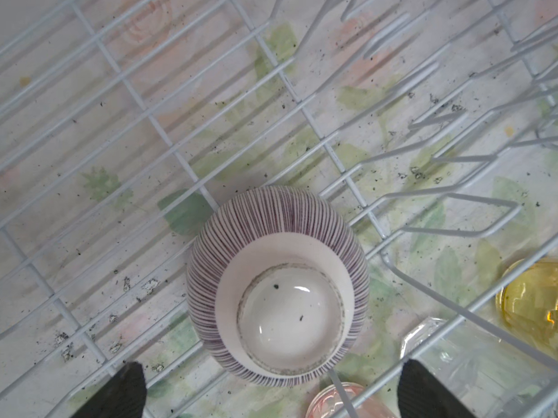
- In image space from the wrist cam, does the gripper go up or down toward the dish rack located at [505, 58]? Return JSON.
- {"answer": "up"}
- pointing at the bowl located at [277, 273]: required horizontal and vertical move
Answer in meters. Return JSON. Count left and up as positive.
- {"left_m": -0.003, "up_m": 0.003}
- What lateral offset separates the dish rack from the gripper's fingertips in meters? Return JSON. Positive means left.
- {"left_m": -0.178}
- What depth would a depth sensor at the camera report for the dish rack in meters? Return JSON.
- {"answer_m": 0.229}
